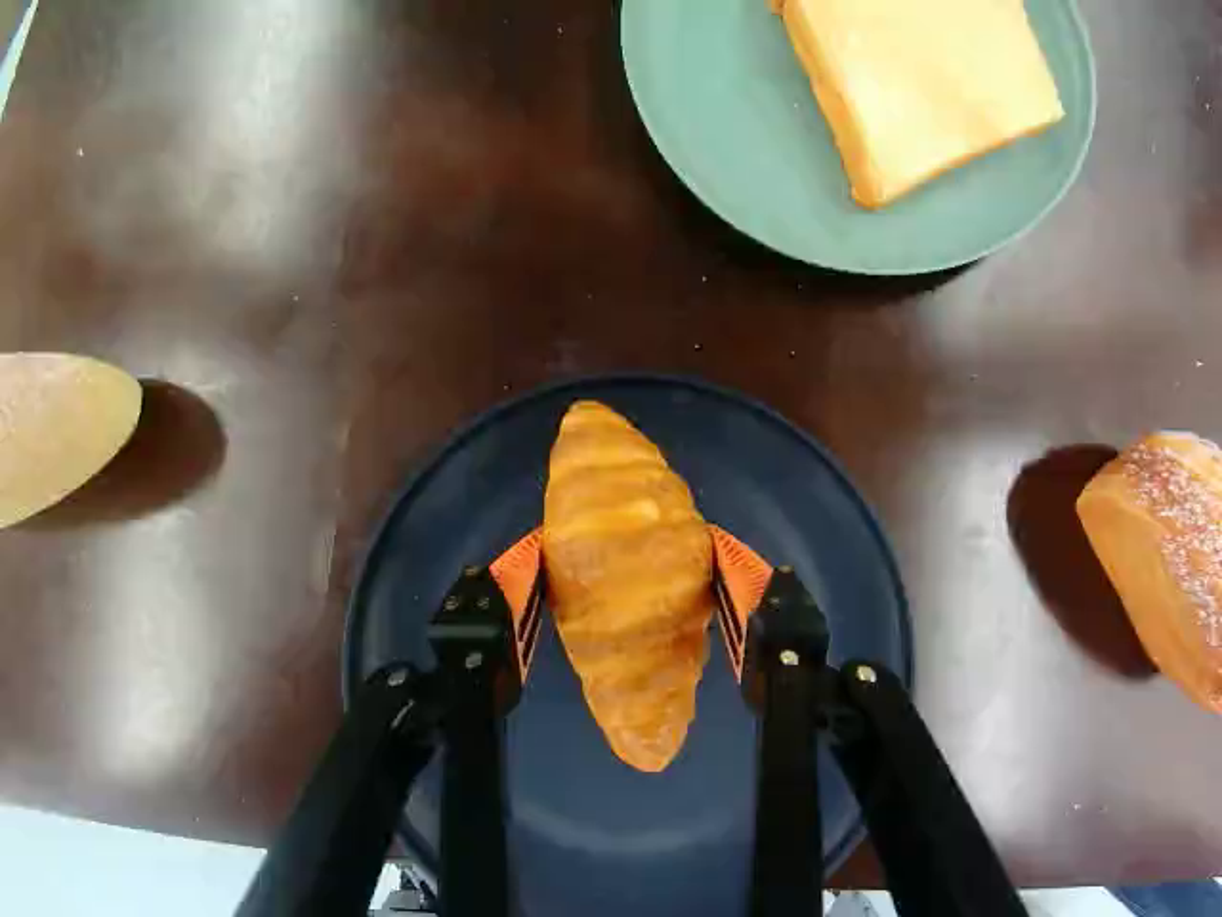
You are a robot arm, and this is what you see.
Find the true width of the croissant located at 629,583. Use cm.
5.8 centimetres
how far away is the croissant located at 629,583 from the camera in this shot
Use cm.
15.7 centimetres
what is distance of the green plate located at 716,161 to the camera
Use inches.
9.2 inches
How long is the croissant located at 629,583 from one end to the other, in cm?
13.1 centimetres
